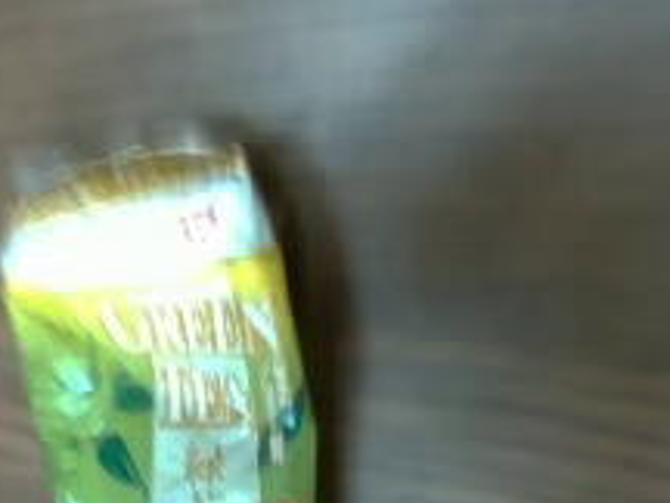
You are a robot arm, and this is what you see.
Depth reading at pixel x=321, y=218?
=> approx. 24.7 cm
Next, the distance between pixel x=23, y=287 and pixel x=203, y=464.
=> approx. 5.6 cm
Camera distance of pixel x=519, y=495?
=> approx. 25.6 cm
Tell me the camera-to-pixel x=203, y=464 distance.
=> approx. 22.0 cm
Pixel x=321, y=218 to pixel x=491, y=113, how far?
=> approx. 4.7 cm
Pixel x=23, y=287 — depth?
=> approx. 21.6 cm
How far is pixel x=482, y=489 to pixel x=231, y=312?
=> approx. 8.7 cm
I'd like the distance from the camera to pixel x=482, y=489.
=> approx. 25.7 cm
